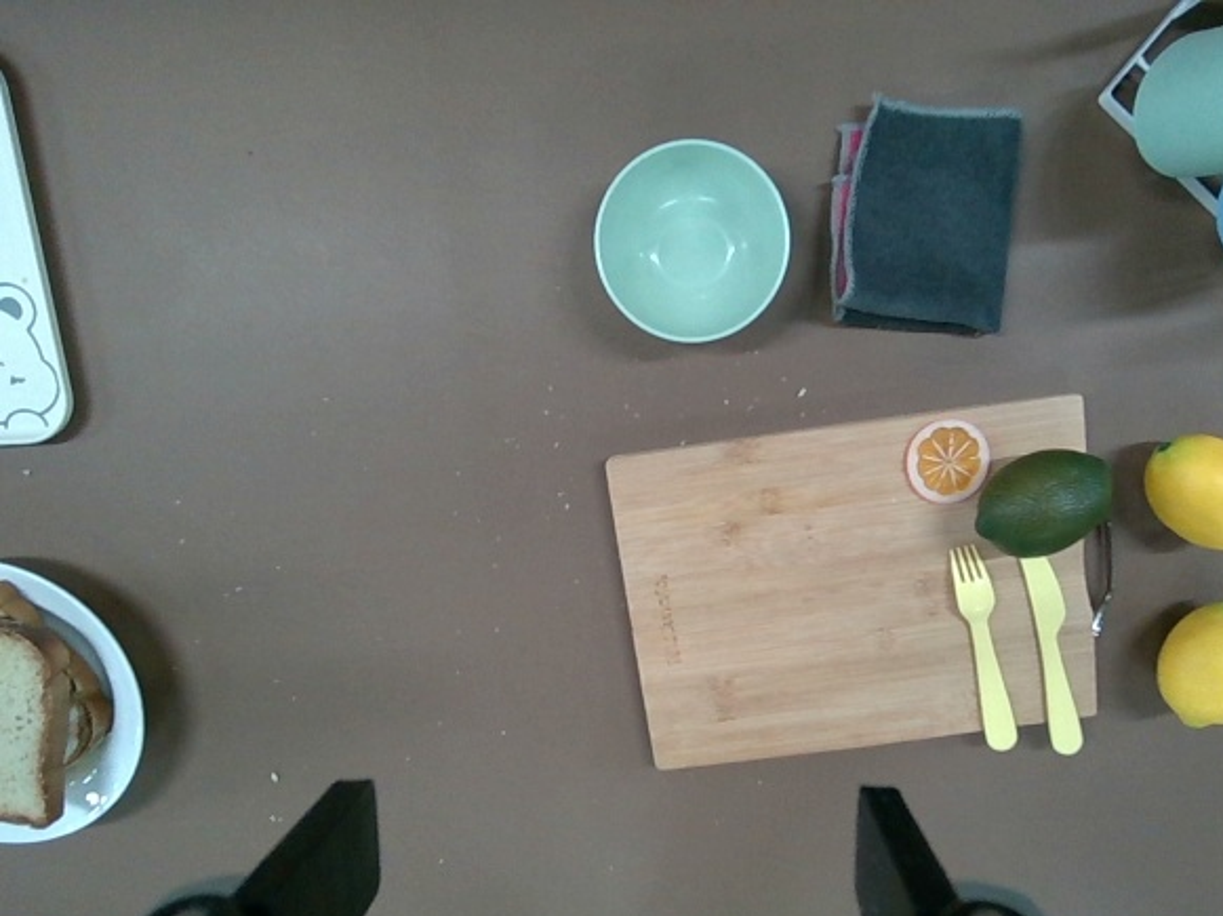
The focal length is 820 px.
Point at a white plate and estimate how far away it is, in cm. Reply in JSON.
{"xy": [99, 778], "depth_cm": 61.4}
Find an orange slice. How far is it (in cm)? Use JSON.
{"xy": [948, 453], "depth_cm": 55.2}
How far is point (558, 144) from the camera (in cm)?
54.0
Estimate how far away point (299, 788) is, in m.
0.640
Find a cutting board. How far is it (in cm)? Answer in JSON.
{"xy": [796, 626], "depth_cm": 58.4}
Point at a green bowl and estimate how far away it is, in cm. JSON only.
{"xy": [695, 226], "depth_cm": 53.3}
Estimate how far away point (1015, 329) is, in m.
0.554
